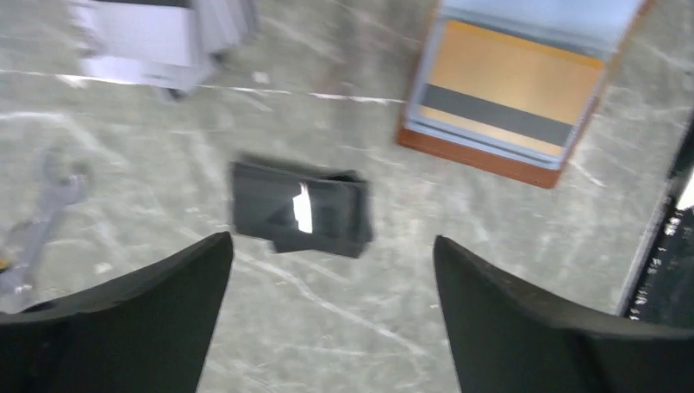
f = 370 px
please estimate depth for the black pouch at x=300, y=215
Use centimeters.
26.9cm or so.
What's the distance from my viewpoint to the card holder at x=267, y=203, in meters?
About 0.273m.
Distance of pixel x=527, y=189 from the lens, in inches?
Maybe 9.3in.
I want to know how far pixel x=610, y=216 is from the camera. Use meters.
I'd say 0.228m.
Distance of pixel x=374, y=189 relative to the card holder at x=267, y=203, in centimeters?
Close to 7.9cm.
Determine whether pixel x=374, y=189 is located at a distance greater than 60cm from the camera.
no
